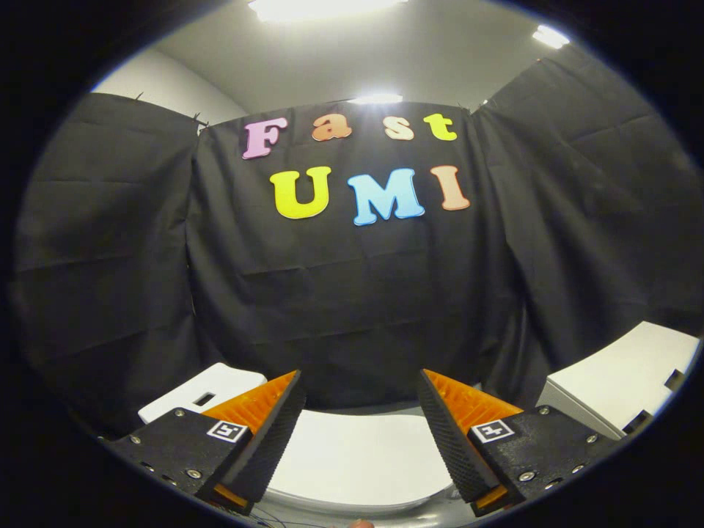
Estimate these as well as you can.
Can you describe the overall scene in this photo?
A fisheye view looks past two gripper fingers with orange and black parts toward black curtains. Colourful letters are fixed to the curtain, and white objects sit lower down in front of it. Bright lights shine from the ceiling above.
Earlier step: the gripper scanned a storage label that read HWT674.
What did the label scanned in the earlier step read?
HWT674
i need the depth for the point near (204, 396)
0.398 metres.
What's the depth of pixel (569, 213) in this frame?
0.682 metres.
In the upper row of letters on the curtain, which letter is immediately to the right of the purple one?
The orange letter "a"
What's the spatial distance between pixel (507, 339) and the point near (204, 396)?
1.318 metres.
